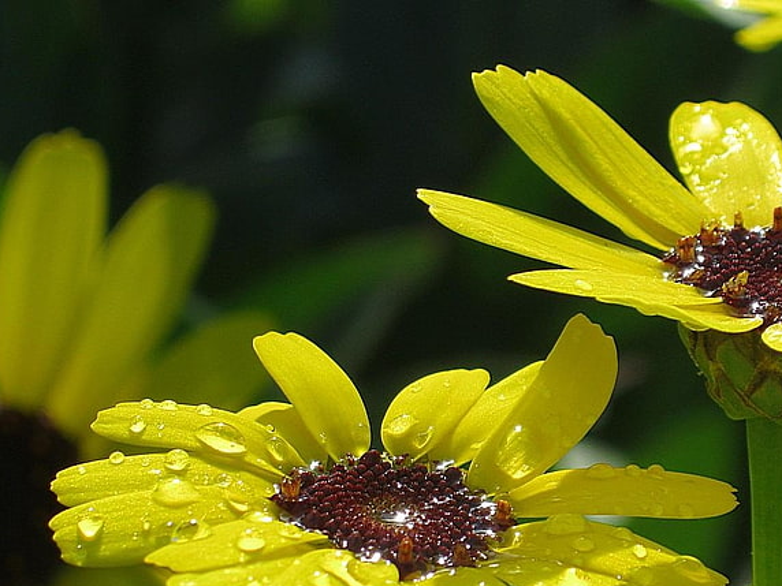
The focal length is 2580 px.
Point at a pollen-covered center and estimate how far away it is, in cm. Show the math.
Position in the image: (397, 510)
Opposite edges: (276, 491), (511, 526)
Span in the image = √((511 - 276)² + (526 - 491)²) = 238 px
Real span ≈ 1.5 cm
Depth = focal length × real span / span in the image = 2580 × 1.5 / 238 = 16.3 cm
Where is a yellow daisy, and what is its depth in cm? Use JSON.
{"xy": [774, 253], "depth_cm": 17.5}
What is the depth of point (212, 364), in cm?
25.8
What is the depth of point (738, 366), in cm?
16.2
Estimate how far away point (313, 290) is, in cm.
30.1
